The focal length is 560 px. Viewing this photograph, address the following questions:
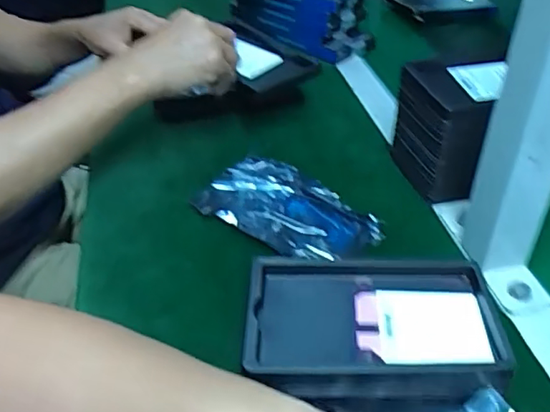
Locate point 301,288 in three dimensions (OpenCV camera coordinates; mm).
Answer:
(19, 56, 392)

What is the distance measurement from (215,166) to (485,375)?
314 mm

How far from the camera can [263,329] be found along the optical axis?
367mm

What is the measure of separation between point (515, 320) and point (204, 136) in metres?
0.35

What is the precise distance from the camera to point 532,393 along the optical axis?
0.38 m

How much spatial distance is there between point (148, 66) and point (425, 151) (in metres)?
0.26

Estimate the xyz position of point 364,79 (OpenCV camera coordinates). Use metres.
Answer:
(0.126, -0.176, 0.754)

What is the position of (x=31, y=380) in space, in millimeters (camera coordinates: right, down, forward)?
(-108, 77, 273)

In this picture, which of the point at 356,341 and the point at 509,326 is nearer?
the point at 356,341

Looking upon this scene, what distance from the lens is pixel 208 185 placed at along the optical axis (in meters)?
0.51

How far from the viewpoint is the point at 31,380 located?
27.3cm

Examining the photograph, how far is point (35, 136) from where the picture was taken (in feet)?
1.43

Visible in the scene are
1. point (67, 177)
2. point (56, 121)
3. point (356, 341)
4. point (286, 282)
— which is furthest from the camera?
point (67, 177)

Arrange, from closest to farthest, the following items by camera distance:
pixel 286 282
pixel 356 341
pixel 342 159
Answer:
pixel 356 341
pixel 286 282
pixel 342 159

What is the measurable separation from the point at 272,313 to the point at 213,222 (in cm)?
12.4

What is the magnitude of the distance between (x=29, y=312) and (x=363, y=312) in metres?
0.20

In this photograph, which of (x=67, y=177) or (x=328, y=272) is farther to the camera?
(x=67, y=177)

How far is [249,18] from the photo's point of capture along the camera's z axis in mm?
804

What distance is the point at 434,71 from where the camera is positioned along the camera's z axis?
0.51 metres

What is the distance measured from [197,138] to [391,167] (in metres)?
0.20

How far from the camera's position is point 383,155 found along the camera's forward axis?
56.0 centimetres

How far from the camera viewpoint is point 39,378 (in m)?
0.27
